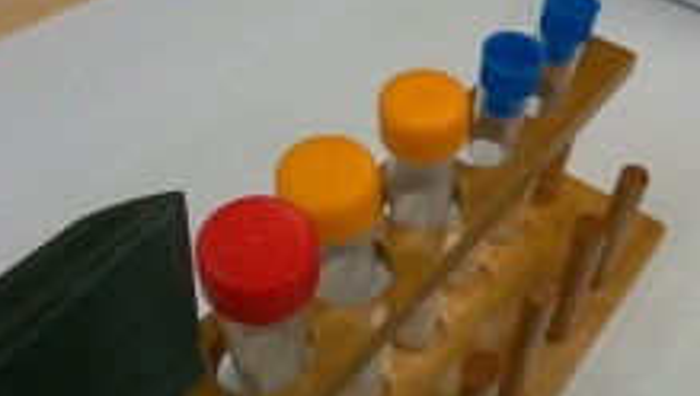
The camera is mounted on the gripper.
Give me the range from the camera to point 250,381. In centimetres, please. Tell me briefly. The range from the camera to point 250,381 is 14.6 cm.
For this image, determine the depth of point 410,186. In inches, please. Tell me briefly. Along the camera's viewing axis, point 410,186 is 6.7 in out.
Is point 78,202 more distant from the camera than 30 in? No.
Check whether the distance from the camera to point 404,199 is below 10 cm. No.
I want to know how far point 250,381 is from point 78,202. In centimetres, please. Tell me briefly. Point 78,202 lies at a distance from point 250,381 of about 19.4 cm.
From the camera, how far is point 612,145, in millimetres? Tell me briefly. From where the picture was taken, point 612,145 is about 325 mm away.
